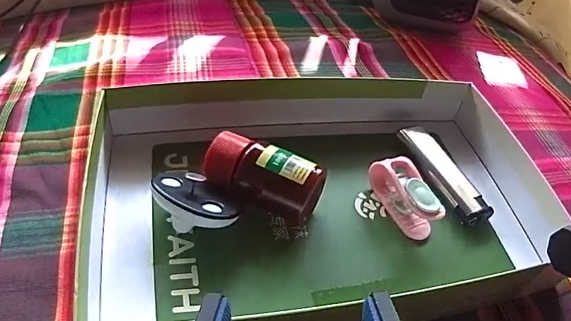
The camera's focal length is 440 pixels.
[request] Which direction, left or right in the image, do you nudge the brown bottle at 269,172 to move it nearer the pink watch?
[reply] right
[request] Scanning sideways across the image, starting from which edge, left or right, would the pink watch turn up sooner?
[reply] right
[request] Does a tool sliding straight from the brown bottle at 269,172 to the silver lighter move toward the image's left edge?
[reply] no
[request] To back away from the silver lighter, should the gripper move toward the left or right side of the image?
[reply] left
